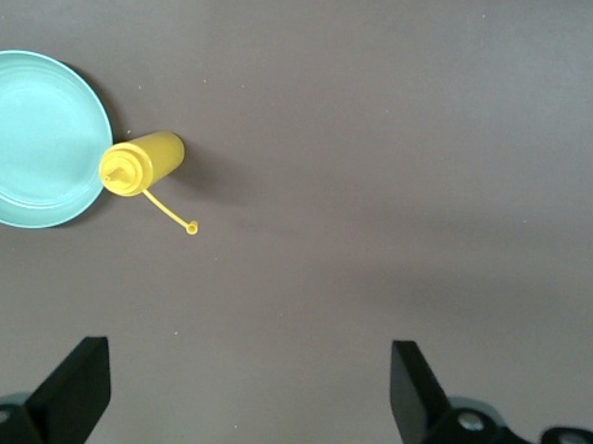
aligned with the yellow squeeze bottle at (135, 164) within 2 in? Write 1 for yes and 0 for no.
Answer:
0
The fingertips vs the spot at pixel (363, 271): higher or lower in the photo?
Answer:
lower
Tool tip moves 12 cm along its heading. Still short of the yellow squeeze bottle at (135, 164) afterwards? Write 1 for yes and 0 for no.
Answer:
1
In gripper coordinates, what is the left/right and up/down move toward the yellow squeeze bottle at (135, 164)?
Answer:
4.5 in to the left, 1.6 in up
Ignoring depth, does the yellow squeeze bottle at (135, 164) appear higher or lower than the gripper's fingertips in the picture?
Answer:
higher
